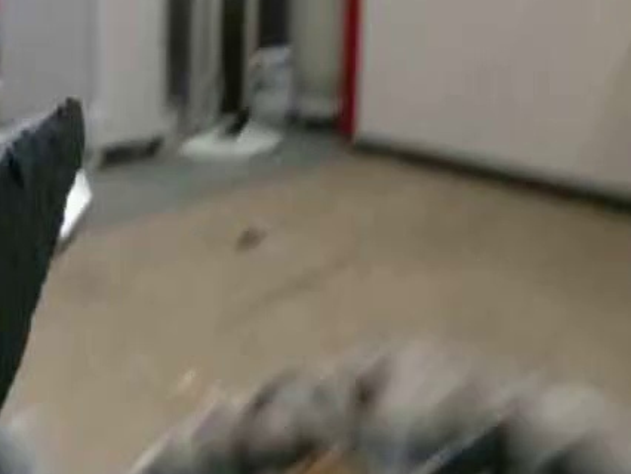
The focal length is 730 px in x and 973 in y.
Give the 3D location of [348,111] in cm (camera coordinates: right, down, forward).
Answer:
(12.5, -35.9, 271.0)

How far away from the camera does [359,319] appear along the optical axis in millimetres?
1373

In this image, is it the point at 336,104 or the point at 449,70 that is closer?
the point at 449,70

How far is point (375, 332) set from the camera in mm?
1322

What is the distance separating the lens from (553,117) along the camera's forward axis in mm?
2079

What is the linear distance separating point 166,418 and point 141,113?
4.434 ft

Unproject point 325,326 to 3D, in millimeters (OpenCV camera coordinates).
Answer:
(17, 119, 1342)

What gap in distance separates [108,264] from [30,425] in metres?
0.567

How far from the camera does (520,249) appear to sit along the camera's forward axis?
1.754 meters

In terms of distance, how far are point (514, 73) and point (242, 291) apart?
1084 mm

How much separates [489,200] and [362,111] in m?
0.573

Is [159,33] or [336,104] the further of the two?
[336,104]

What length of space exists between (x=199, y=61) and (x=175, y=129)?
20.3 cm

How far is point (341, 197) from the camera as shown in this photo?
2.104m

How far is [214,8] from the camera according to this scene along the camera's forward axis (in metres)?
2.552

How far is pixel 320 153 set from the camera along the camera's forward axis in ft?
8.544

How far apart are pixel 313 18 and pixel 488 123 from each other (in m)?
0.844

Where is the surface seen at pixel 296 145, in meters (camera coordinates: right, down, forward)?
(-0.070, -0.260, 2.693)

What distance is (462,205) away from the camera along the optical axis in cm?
207.2

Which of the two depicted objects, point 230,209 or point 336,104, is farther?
point 336,104

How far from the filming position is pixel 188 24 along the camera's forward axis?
2510 mm
